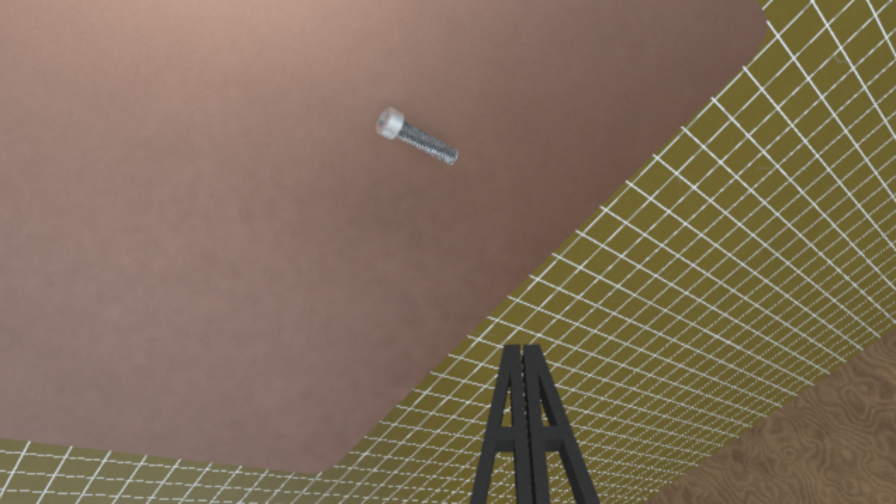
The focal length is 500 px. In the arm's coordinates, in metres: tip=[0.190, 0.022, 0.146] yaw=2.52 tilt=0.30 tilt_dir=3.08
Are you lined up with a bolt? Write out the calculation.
Bolt: at (412, 135)
Spot straight below the gripper: (473, 238)
Error right in the image ≈ -0.018 m
Error up in the image ≈ 0.045 m
Image right, in the arm's axes = (cos(yaw), sin(yaw)) = (cos(2.52), sin(2.52)) = (-0.813, 0.582)
Image up, in the arm's axes = (-sin(yaw), cos(yaw)) = (-0.582, -0.813)
Move = error right × image right + error up × image up = -0.018 × (-0.813, 0.582) + 0.045 × (-0.582, -0.813) = (-0.012, -0.047) m
New position = tip + move = (0.190, 0.022) + (-0.012, -0.047) = (0.178, -0.025) m
Length of the move = √((-0.012)² + (-0.047)²) = 0.049 m
Lined up (within 0.02 m)? 0.049 ≥ 0.02, so no
